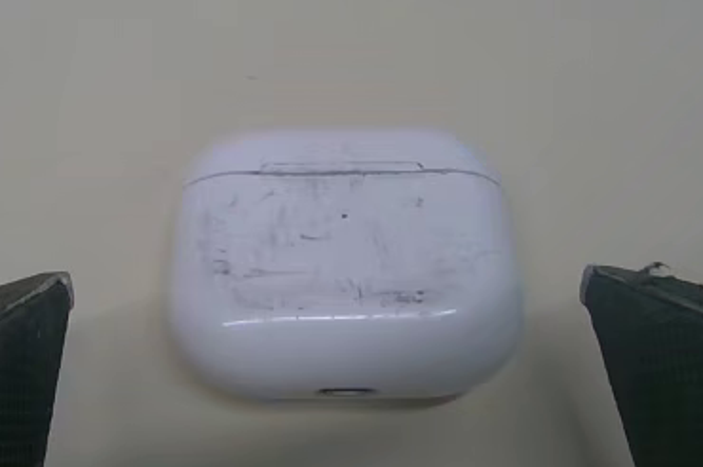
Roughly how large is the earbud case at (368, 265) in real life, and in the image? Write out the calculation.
Physical span ≈ 4.8 cm
Edge pixels: (170, 265), (519, 265)
Span in pixels = 519 - 170 = 349 px
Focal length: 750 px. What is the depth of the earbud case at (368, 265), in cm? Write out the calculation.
Distance = focal length * physical span / span in pixels = 750 * 4.8 / 349 = 10.3 cm
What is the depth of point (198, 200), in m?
0.107
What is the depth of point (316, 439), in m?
0.108
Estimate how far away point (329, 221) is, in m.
0.102
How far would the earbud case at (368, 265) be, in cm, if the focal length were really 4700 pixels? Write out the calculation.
Distance = focal length * physical span / span in pixels = 4700 * 4.8 / 349 = 64.6 cm
